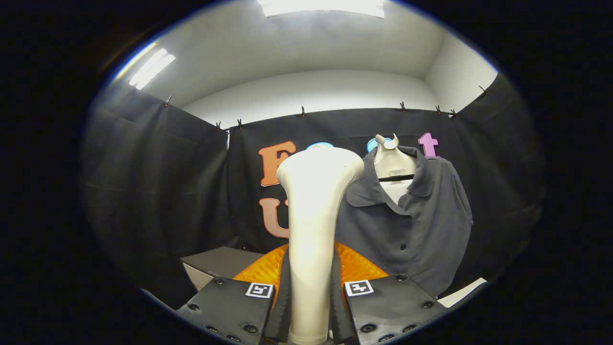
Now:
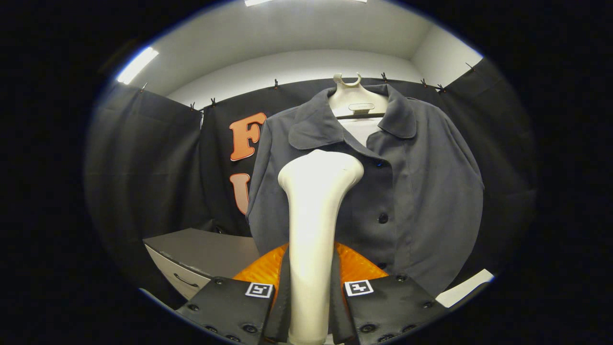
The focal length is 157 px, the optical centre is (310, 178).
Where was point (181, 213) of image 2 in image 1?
[210, 231]
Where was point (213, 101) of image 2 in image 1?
[240, 123]
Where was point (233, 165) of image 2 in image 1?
[262, 189]
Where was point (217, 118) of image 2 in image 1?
[244, 141]
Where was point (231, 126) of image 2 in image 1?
[260, 152]
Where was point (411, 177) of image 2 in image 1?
[423, 221]
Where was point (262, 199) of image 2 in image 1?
hidden
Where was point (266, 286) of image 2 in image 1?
on the gripper
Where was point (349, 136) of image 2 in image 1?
[388, 198]
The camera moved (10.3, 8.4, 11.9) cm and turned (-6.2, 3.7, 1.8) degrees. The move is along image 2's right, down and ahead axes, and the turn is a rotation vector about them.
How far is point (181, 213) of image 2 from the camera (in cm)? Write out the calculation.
In image 1: (210, 231)
Lens distortion: too large to triangulate
Estimated depth ≈ 72.4 cm
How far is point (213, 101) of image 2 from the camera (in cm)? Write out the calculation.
In image 1: (240, 123)
Lens distortion: too large to triangulate
Estimated depth ≈ 103.2 cm
